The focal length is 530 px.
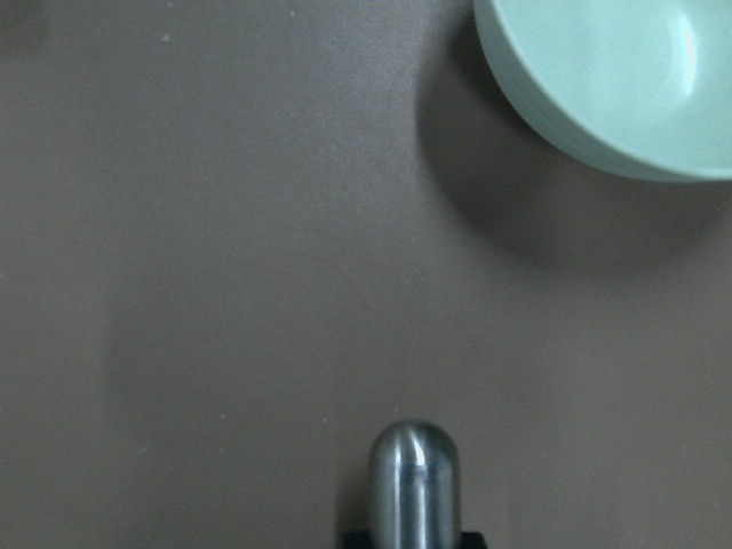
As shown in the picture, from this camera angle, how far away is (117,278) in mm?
185

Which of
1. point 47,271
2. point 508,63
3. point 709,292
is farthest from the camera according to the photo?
point 709,292

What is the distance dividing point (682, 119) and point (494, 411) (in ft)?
0.424

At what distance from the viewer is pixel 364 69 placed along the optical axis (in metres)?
0.198

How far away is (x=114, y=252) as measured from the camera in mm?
185

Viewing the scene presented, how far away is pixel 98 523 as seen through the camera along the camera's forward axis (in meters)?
0.178

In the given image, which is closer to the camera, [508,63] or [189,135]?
[508,63]

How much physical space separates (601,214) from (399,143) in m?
0.082

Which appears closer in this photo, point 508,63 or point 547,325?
point 508,63

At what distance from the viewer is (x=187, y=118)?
191 mm

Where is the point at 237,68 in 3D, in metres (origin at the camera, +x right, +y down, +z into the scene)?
(-0.048, -0.075, 0.194)

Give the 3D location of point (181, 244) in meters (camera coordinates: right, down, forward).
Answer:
(-0.066, -0.010, 0.188)

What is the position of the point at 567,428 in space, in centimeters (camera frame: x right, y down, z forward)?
(7.4, 5.7, 19.5)

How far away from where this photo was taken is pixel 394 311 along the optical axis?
192 mm

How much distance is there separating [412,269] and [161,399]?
9.9cm

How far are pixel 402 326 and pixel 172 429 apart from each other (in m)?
0.088

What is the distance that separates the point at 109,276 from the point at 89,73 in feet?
0.241

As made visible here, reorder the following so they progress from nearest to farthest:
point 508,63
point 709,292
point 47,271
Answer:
point 508,63 → point 47,271 → point 709,292

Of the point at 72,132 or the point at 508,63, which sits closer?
the point at 508,63

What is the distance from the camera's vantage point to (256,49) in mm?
195

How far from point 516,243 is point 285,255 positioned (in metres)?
0.086

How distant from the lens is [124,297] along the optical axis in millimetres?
184

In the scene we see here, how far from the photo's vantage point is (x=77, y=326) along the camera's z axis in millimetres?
182
